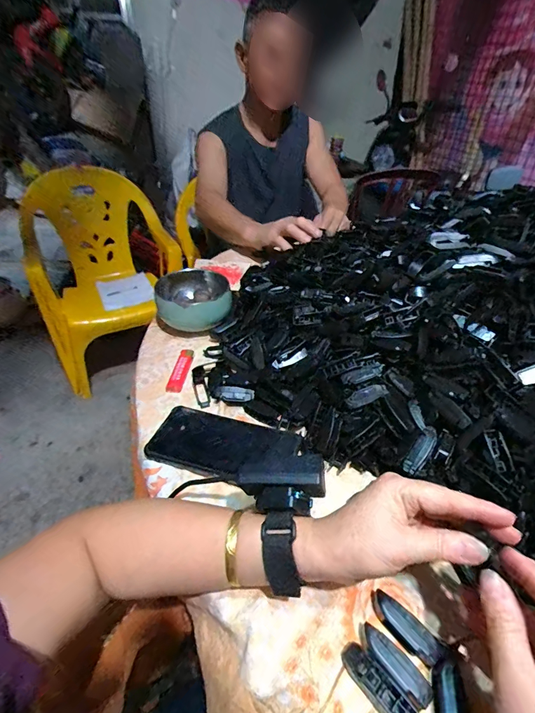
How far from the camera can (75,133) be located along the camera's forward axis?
2.212 metres

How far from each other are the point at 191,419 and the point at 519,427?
34.8cm

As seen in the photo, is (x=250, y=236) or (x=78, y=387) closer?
(x=250, y=236)

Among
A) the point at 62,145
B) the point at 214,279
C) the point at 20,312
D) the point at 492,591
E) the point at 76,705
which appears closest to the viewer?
the point at 492,591

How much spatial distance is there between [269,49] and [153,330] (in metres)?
0.737

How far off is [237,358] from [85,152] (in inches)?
97.92

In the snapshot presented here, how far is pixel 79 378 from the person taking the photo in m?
1.486

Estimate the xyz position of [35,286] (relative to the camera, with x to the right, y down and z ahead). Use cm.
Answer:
(-74.8, -22.7, 115.5)

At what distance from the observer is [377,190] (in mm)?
1555

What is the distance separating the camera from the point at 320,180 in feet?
3.662

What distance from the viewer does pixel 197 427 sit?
415 mm

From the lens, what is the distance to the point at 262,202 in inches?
46.80

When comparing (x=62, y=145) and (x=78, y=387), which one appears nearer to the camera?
(x=78, y=387)

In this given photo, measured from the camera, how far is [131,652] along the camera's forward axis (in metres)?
0.376

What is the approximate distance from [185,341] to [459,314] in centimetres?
38.7

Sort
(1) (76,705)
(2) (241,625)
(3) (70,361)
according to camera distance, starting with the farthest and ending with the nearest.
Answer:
(3) (70,361)
(1) (76,705)
(2) (241,625)

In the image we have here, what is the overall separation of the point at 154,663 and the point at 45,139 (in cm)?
243.9

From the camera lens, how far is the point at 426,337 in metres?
0.412

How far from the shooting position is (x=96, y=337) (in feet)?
4.525

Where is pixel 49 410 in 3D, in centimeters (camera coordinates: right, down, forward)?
(-91.1, 22.7, 149.7)

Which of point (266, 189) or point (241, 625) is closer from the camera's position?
point (241, 625)

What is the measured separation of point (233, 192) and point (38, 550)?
3.508 ft

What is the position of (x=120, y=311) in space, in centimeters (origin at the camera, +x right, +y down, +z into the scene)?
(-59.4, -18.4, 144.5)
